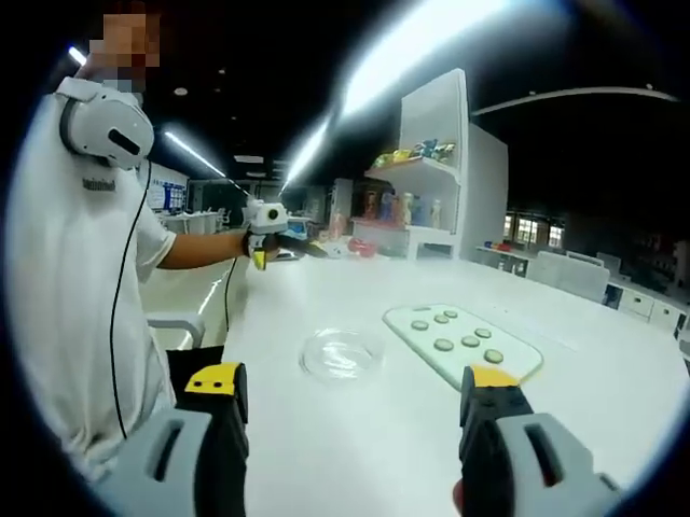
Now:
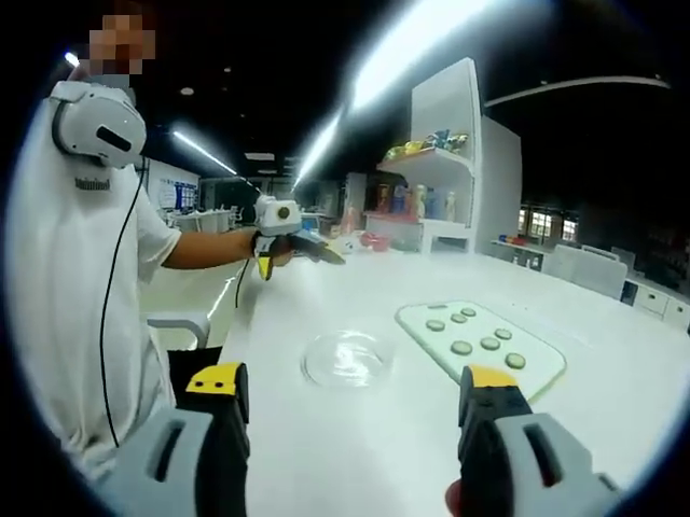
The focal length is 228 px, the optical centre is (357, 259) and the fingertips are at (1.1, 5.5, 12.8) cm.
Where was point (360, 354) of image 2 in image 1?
[353, 351]
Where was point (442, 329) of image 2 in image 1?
[426, 328]
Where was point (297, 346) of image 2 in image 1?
[293, 343]
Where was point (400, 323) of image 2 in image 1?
[387, 324]
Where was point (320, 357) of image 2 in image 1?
[317, 353]
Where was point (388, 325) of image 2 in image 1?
[377, 325]
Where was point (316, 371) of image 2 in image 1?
[313, 365]
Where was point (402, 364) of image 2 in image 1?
[390, 361]
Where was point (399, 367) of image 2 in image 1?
[388, 364]
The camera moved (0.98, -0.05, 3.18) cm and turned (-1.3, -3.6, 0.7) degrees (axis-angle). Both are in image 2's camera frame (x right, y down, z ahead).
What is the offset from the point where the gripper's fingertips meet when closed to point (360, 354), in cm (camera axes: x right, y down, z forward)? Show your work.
Match in image 1: (353, 351)
Lens distortion: small
With the camera's turn undone = (353, 351) rotated by (1.3, 3.6, -0.7) degrees = (368, 345)
Parallax in y = 345 - 354 = -9 px, too small to triangulate
Estimated depth ≈ 28.0 cm
Right of the camera ≈ 0.5 cm
Down from the camera ≈ 12.4 cm
Offset = (right, down, depth) - fingertips = (0.5, 12.4, 28.0) - (1.1, 5.5, 12.8) = (-0.6, 6.9, 15.2) cm
Between the fingers? no
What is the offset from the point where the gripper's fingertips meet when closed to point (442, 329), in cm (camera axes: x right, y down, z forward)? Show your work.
Match in image 1: (426, 328)
Lens distortion: small
With the camera's turn undone = (426, 328) rotated by (1.3, 3.6, -0.7) degrees = (442, 323)
Parallax in y = 323 - 329 = -6 px, too small to triangulate
Estimated depth ≈ 33.6 cm
Right of the camera ≈ 13.7 cm
Down from the camera ≈ 11.2 cm
Offset = (right, down, depth) - fingertips = (13.7, 11.2, 33.6) - (1.1, 5.5, 12.8) = (12.6, 5.7, 20.8) cm
Between the fingers? no
